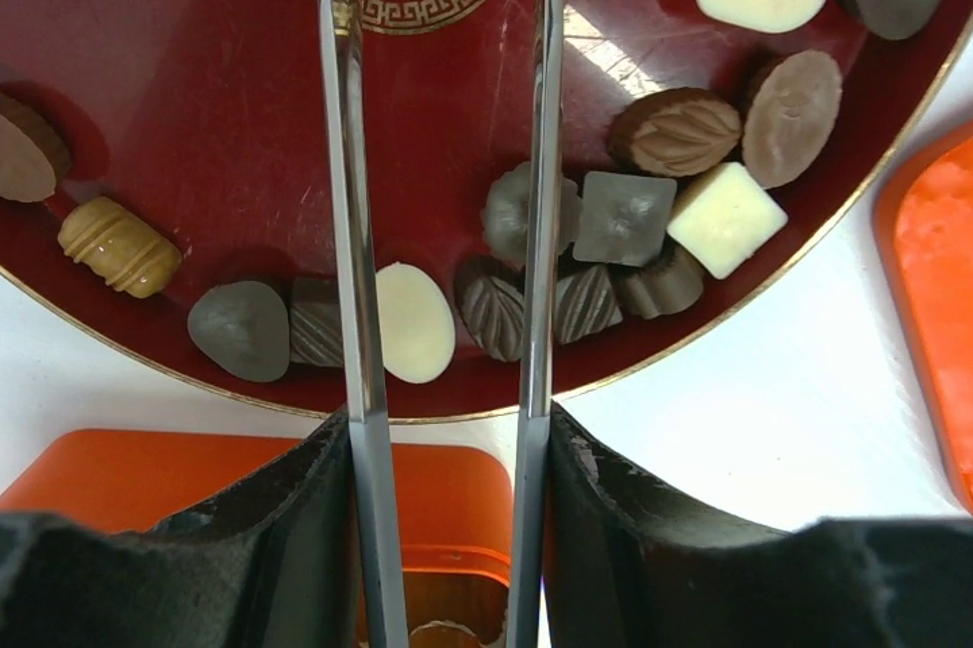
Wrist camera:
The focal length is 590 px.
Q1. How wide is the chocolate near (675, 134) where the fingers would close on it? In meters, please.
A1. 0.024 m

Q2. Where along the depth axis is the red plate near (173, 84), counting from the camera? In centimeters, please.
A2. 16.7 cm

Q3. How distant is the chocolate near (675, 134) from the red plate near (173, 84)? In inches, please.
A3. 5.7 in

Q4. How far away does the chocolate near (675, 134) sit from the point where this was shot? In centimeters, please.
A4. 16.5 cm

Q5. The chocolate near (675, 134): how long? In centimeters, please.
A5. 3.6 cm

